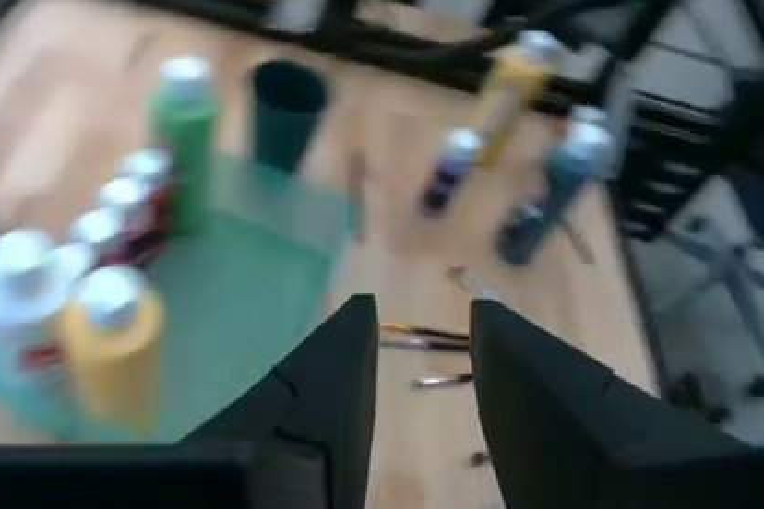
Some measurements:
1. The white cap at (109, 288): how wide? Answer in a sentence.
From the image, the width of the white cap at (109, 288) is estimated at 2.9 cm.
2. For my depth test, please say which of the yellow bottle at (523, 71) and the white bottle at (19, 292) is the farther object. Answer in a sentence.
Out of the yellow bottle at (523, 71) and the white bottle at (19, 292), the one further from the camera is the yellow bottle.
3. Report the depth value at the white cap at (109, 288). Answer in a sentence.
From the lens, the white cap at (109, 288) is about 29.9 cm away.
